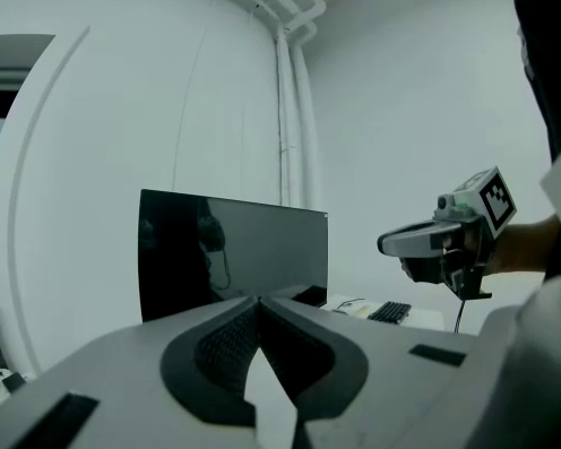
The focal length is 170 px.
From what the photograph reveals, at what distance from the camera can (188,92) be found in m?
0.486

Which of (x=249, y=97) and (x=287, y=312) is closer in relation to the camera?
(x=287, y=312)

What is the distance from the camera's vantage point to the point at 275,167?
2.747 feet

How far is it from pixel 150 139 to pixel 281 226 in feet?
1.617

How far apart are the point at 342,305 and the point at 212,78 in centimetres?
128.3

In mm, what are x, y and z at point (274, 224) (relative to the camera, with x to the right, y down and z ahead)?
(-17, 0, 479)

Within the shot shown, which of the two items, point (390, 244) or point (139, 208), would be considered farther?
point (139, 208)

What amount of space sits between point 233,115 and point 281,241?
58.6 cm

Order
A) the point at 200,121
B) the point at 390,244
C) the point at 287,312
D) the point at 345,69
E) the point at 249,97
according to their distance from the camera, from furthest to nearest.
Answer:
the point at 345,69 → the point at 249,97 → the point at 200,121 → the point at 390,244 → the point at 287,312

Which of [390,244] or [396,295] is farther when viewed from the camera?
[396,295]

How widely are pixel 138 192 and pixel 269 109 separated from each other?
79.6 centimetres

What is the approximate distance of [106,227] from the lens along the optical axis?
0.313 m

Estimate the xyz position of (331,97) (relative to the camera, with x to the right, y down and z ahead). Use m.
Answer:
(0.419, -0.946, 1.101)

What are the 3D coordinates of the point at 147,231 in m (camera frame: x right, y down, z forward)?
(-0.230, 0.015, 0.245)

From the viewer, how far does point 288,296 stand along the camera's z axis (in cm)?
51.2

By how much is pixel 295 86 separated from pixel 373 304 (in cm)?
149.6

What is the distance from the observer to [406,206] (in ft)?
2.773

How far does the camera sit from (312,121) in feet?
3.291

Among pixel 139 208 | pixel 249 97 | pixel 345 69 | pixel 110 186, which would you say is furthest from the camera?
pixel 345 69

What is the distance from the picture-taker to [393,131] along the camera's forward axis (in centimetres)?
86.6

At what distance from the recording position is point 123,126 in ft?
1.094

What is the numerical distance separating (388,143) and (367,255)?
0.671 meters

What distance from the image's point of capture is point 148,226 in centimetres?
24.6
